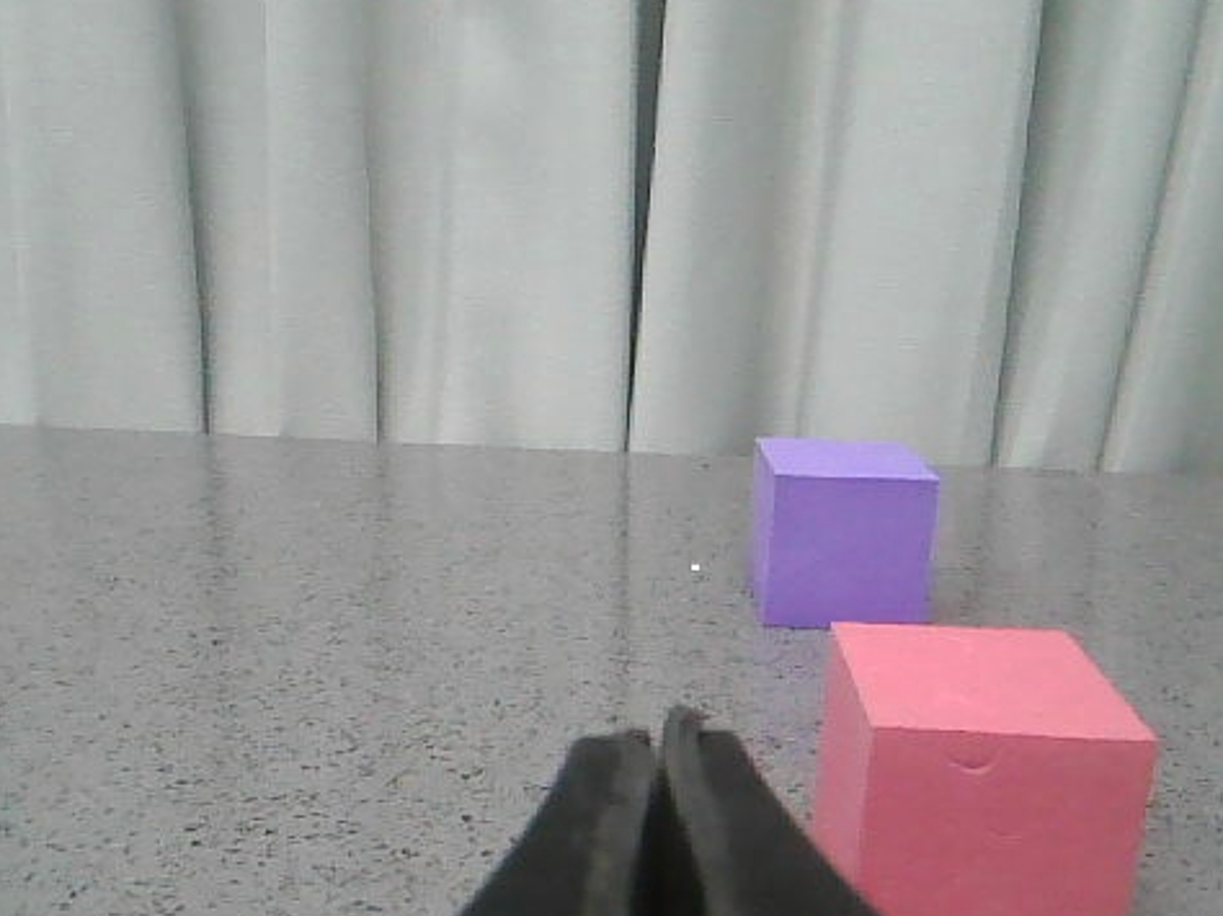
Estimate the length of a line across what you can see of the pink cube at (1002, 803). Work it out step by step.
Real span ~ 7.5 cm
Endpoints: (818, 783), (1141, 819)
Apparent span = sqrt((1141 - 818)**2 + (819 - 783)**2) = 325 px
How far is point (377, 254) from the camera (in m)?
0.711
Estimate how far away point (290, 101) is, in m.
0.676
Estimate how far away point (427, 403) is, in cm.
73.7
